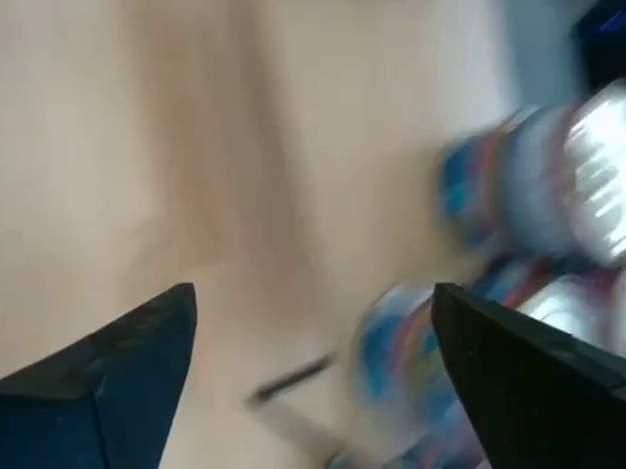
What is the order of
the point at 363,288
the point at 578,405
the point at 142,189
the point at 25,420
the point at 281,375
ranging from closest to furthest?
the point at 25,420 < the point at 578,405 < the point at 142,189 < the point at 281,375 < the point at 363,288

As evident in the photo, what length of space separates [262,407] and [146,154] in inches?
9.26

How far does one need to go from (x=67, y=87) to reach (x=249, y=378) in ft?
0.89

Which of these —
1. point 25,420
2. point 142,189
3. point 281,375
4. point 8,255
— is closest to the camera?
point 25,420

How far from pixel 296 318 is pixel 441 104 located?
315 mm

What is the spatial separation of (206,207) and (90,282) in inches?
4.21

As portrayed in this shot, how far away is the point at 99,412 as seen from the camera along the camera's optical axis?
5.9 cm

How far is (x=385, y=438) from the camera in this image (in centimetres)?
44.6

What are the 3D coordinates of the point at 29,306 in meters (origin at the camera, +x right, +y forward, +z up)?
(-0.194, 0.272, -0.050)

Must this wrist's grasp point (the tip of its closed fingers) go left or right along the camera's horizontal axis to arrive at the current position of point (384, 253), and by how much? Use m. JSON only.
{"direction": "right", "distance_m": 0.073}

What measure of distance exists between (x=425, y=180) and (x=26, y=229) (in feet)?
1.31

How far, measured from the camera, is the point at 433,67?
51.9cm

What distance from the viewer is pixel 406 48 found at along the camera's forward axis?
495 mm

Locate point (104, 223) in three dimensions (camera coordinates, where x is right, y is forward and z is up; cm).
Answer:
(-15.5, 30.3, 0.8)

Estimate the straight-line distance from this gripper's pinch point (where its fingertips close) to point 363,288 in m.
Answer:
0.34

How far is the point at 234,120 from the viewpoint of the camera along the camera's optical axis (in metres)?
0.37

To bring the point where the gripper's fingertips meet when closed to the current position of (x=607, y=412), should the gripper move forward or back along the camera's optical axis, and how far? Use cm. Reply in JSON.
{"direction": "back", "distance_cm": 4.7}

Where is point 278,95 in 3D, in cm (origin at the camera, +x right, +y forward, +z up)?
(-3.3, 39.4, 12.9)

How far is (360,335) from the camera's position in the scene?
43.3 cm

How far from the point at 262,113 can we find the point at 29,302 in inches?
9.54

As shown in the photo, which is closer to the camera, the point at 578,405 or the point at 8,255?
the point at 578,405

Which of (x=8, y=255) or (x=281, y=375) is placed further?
(x=281, y=375)

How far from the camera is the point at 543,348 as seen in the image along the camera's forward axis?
75 mm

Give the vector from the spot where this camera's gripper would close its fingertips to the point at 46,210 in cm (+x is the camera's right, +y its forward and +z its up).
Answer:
(-18.8, 17.1, 3.5)

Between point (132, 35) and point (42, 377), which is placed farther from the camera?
point (132, 35)

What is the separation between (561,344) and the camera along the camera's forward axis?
0.08 m

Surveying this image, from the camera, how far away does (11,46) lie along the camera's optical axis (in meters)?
0.27
